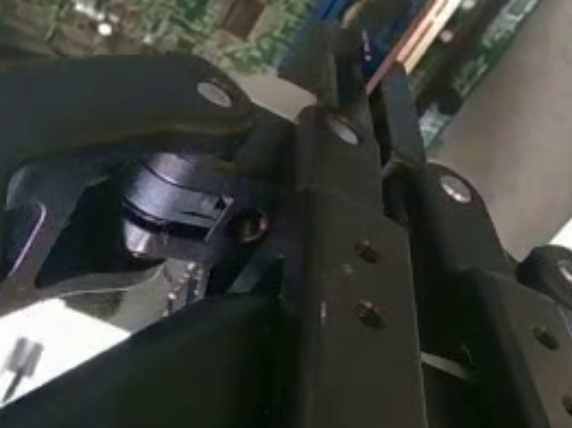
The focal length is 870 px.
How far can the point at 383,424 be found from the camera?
7.2 cm

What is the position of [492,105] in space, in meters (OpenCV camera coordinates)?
(0.092, -0.048, 0.379)

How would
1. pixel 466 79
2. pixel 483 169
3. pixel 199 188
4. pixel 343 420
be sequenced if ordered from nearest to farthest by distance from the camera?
pixel 343 420
pixel 199 188
pixel 483 169
pixel 466 79

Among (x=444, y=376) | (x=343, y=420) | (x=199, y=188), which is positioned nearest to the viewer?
(x=343, y=420)

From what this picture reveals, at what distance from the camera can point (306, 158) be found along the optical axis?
11.4cm

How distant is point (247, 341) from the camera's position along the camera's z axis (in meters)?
0.09

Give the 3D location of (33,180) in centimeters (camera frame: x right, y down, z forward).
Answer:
(-2.5, -0.3, 8.8)

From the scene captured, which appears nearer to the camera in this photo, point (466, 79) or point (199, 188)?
point (199, 188)

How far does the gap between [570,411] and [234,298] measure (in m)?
0.04

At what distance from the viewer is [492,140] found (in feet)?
1.21

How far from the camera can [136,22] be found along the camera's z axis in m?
0.38

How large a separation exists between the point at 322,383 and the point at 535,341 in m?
0.03

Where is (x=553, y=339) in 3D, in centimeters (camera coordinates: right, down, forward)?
(2.8, 1.3, 9.2)

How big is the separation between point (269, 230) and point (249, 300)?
0.85 inches

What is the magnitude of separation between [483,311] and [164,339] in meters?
0.04

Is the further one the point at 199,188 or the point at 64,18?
the point at 64,18

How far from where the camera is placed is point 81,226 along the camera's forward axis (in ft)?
0.34

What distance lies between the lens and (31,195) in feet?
0.29

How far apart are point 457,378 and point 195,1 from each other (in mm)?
308

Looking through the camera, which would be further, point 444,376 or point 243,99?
point 243,99

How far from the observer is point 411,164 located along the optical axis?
0.13 m

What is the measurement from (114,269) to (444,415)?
0.04m

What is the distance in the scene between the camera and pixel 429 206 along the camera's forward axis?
0.12m
